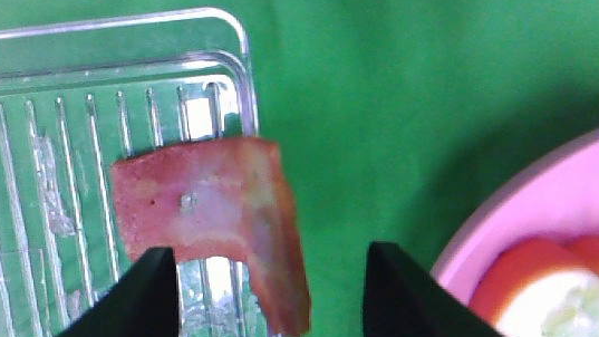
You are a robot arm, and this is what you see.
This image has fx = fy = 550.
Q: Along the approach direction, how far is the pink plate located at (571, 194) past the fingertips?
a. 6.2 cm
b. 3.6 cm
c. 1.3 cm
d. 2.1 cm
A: a
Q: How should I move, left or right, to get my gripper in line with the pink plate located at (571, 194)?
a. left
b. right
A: b
